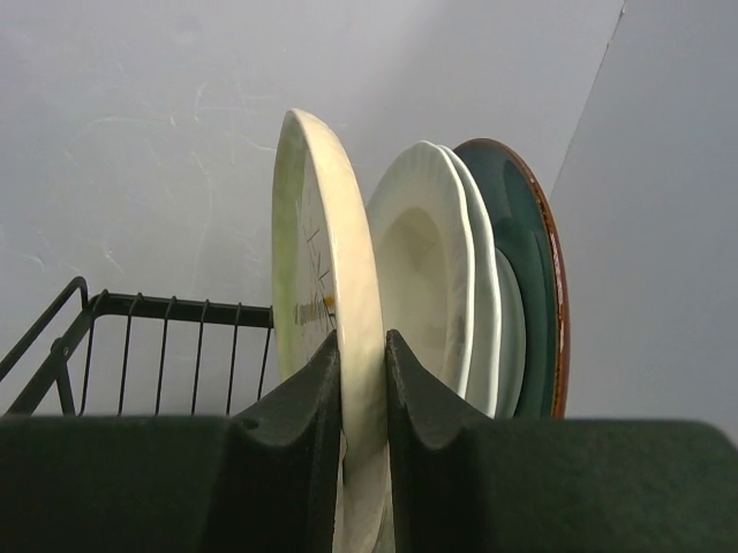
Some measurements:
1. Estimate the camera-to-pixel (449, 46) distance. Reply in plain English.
Roughly 0.438 m.
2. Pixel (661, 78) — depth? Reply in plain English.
Close to 0.440 m.
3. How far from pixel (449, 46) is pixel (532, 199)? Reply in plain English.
Best guess: 0.337 m.
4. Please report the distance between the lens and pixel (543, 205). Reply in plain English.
0.164 m.
